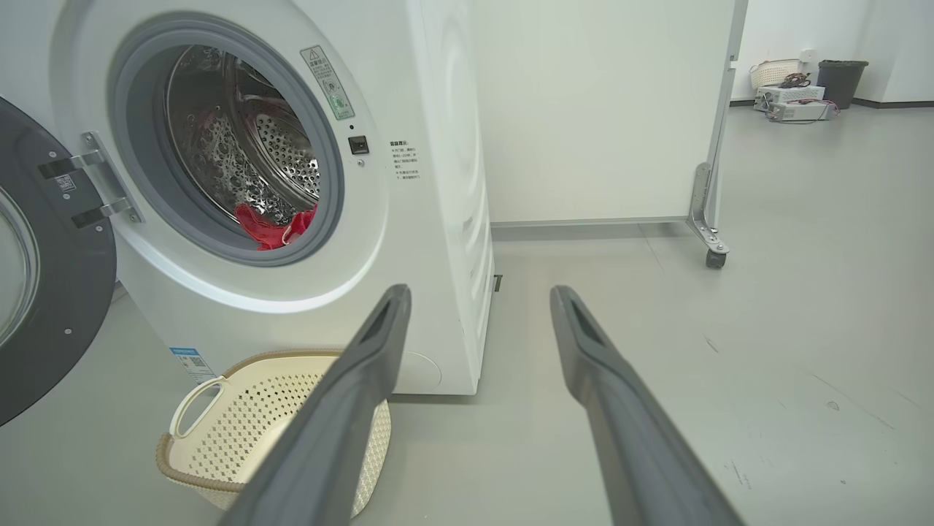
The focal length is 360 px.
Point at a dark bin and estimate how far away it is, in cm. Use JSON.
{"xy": [841, 71], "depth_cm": 200.5}
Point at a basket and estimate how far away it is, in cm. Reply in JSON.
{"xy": [209, 455], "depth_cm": 53.5}
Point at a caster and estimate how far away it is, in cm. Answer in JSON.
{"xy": [715, 258], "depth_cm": 91.1}
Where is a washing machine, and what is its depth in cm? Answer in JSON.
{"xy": [202, 108], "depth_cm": 58.7}
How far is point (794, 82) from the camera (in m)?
2.281
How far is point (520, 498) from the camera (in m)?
0.512
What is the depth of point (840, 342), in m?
0.673
